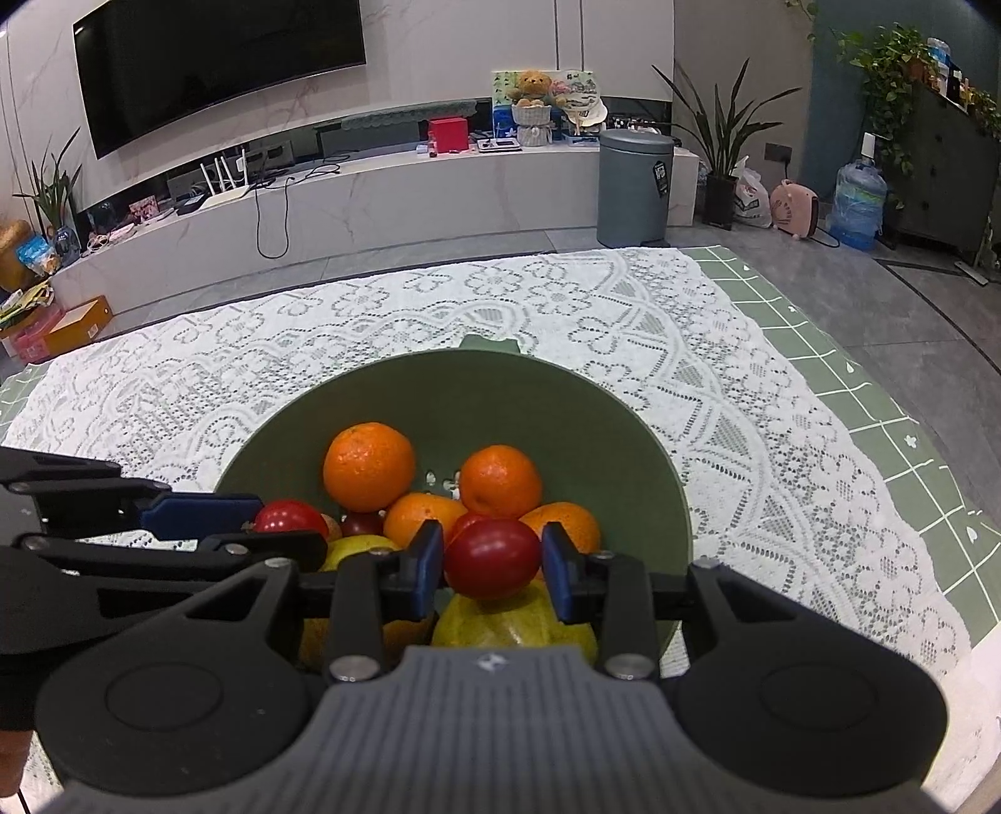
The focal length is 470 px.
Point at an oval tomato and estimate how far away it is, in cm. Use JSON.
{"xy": [495, 558], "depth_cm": 13.5}
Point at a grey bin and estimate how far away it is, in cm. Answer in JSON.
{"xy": [630, 201], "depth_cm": 137.6}
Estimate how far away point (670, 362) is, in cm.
36.0
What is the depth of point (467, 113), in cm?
155.9
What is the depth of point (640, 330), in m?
0.40
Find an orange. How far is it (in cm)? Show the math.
Location: (370, 464)
Opposite edges: (333, 499), (401, 434)
Size in pixels = sqrt((401 - 333)**2 + (499 - 434)**2) = 94 px
True size ~ 4.7 cm
Distance from the camera = focal length * true size / size in pixels = 470 * 4.7 / 94 = 23.5 cm
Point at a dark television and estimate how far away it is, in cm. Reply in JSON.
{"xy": [224, 61], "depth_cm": 111.7}
